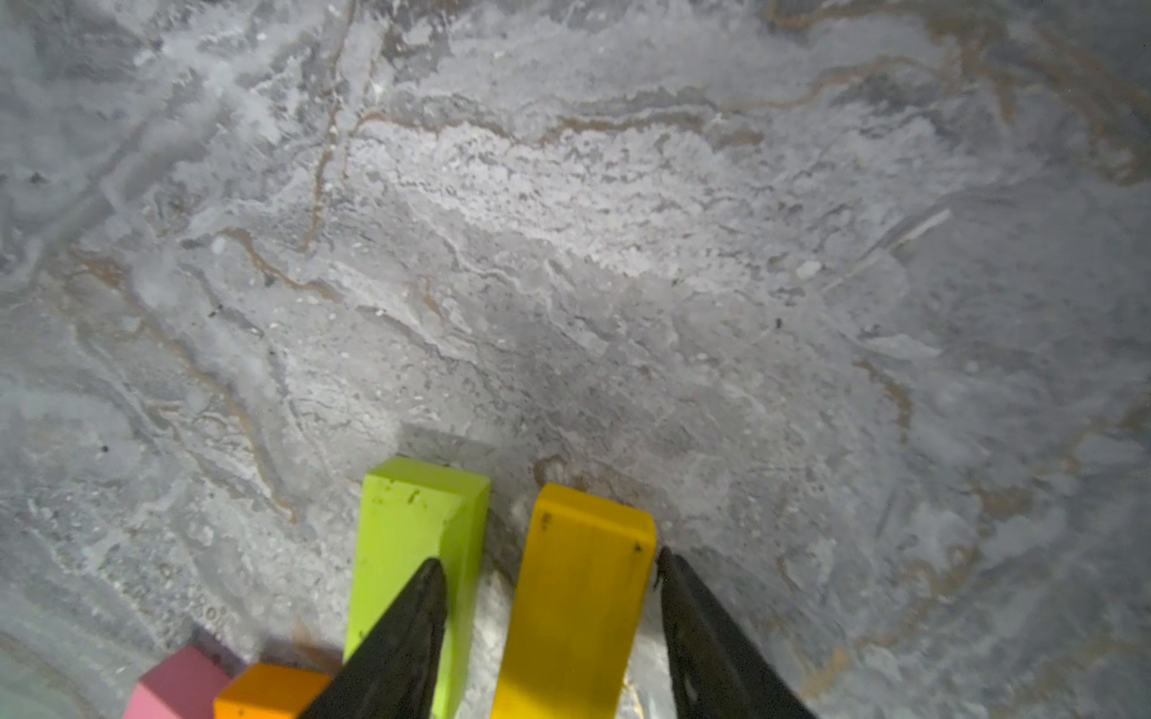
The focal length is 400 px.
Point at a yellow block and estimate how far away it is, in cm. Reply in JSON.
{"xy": [585, 570], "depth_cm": 8.8}
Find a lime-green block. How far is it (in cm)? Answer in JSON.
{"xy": [425, 503], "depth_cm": 9.3}
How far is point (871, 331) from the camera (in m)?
0.093
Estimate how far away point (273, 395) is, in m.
0.116
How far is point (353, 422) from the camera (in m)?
0.113
